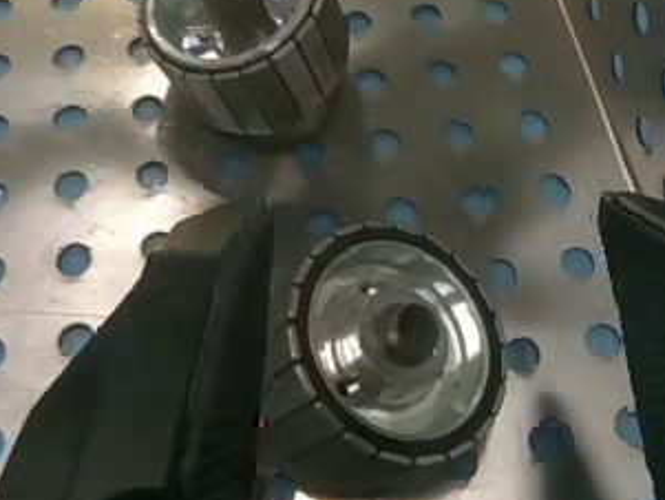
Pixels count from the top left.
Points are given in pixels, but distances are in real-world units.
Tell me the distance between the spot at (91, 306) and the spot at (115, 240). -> 1.3 cm
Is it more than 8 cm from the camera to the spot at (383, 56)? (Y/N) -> Y
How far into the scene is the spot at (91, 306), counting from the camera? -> 15.3 cm
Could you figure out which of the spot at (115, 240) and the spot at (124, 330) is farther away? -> the spot at (115, 240)
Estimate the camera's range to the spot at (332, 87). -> 16.2 cm
